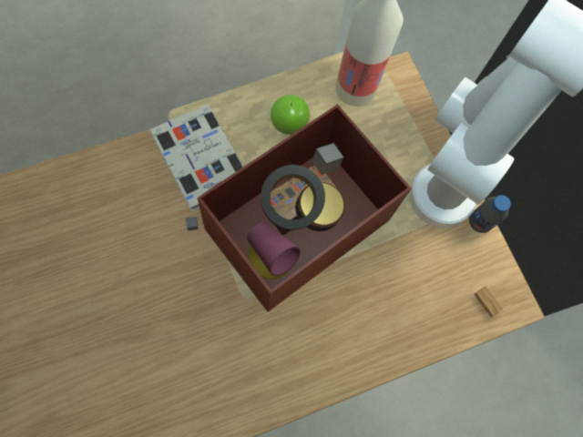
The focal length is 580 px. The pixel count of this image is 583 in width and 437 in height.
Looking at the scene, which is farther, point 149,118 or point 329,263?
point 149,118

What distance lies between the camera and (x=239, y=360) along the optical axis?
1045mm

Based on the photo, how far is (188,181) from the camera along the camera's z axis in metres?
1.12

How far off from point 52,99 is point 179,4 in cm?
42.3

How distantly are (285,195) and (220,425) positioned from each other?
419 millimetres

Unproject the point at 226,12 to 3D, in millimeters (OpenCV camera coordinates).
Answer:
(-158, -500, 1415)

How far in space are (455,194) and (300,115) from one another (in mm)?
330

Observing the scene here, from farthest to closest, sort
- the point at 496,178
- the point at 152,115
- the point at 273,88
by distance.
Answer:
the point at 152,115
the point at 273,88
the point at 496,178

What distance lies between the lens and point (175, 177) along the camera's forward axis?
112.4 centimetres

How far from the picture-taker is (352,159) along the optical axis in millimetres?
1109

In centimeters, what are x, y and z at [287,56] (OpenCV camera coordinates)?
(-1.2, -47.0, 169.7)

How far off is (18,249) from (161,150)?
0.32 metres

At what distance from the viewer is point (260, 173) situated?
105.2 centimetres

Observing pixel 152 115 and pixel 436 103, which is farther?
pixel 436 103

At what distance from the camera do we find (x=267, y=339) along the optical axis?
1.06 metres

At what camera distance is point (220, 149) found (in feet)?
3.77

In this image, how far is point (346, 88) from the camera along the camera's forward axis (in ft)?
3.88
